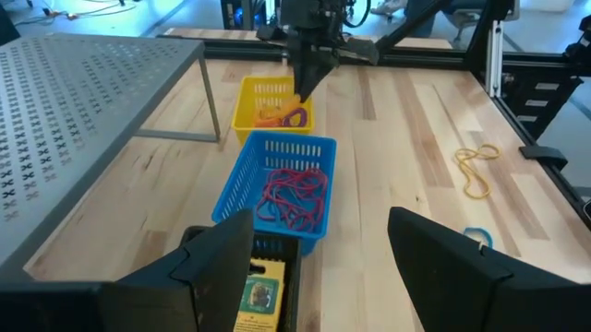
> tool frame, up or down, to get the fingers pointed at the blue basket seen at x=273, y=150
Down
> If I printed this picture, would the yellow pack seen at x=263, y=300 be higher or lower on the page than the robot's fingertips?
Lower
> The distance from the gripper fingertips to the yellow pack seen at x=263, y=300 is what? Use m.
0.201 m
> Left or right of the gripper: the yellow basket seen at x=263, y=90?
Left
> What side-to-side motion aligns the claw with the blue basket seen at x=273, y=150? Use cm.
4.3 cm left
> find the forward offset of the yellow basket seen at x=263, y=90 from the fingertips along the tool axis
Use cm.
43.4 cm
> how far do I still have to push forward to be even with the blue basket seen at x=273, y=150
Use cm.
29.4 cm
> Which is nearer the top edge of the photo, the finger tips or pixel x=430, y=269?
The finger tips
